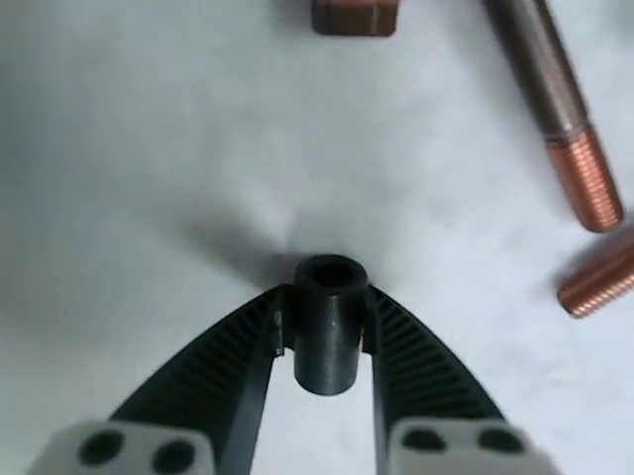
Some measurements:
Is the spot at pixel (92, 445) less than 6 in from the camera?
yes
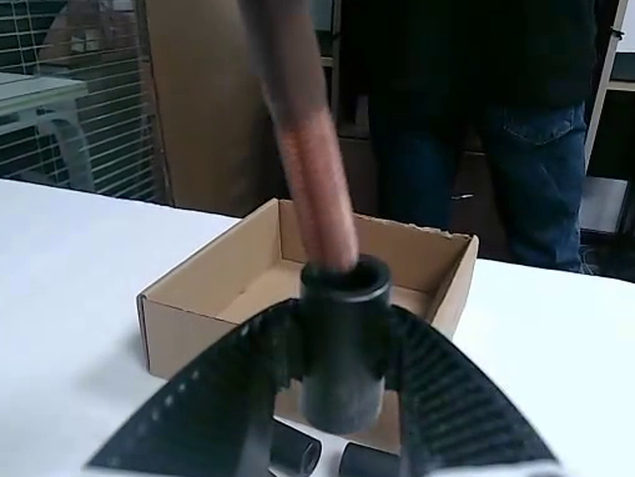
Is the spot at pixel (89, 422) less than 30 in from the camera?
yes
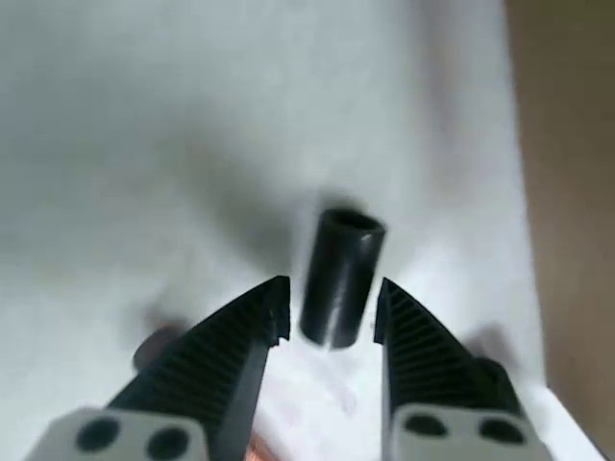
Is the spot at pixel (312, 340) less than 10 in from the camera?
yes
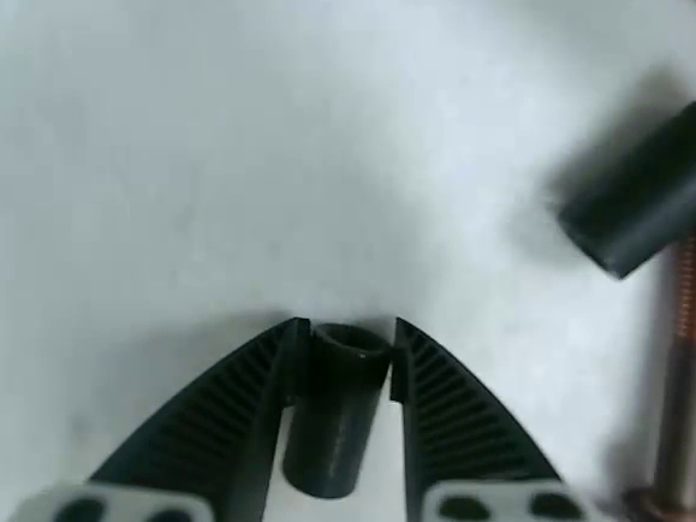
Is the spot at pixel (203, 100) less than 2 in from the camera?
no
